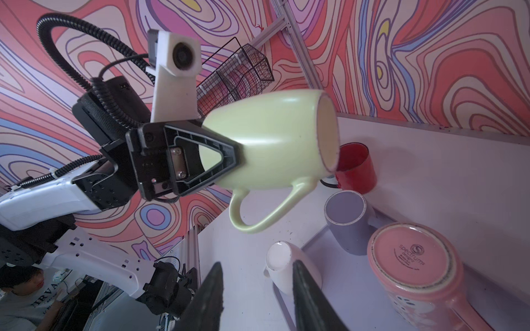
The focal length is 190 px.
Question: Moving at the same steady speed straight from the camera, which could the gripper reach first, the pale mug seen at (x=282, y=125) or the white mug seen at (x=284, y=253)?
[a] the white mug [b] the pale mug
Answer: [b]

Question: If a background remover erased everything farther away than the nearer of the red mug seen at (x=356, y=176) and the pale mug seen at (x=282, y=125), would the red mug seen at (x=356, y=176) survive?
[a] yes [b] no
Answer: [b]

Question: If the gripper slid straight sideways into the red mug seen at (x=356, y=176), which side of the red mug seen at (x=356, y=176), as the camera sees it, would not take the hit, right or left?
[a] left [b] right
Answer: [b]

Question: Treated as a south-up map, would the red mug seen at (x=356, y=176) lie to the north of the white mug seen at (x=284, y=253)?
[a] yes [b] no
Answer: [b]

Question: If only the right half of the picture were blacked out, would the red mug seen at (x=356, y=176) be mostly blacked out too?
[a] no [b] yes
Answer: [b]

